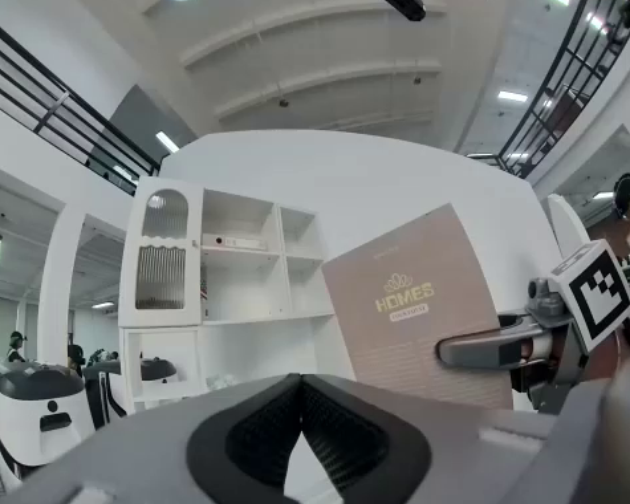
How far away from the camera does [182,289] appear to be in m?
0.652

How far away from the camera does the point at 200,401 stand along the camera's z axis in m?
0.064

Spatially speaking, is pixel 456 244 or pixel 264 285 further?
pixel 264 285

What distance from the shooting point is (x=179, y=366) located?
4.221ft

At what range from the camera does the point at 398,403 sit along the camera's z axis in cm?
6.7

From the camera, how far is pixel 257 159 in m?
1.852

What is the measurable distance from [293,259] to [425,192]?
106.5 cm

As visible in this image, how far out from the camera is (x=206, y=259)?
0.869 meters

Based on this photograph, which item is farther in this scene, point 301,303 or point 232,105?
point 232,105

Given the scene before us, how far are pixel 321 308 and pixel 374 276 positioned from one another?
0.948 meters

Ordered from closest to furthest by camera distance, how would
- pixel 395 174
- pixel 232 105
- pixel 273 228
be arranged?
pixel 273 228 < pixel 395 174 < pixel 232 105

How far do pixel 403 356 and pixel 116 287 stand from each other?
178.15 inches

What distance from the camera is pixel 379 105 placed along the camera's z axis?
12.455 feet

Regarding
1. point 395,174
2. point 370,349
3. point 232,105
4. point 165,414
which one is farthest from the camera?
point 232,105

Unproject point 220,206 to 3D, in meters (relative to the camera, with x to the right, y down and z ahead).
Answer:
(-0.506, -0.260, 1.020)

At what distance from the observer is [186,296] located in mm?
646

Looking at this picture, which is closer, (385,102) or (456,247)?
(456,247)

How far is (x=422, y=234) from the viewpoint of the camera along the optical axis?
0.707 feet

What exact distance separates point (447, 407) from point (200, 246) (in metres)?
0.888

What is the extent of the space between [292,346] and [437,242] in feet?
4.015

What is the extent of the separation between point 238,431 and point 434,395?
0.224 meters

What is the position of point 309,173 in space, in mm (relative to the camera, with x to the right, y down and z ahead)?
(-37, -655, 1632)

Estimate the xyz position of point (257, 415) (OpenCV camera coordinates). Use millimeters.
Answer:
(-21, 64, 61)
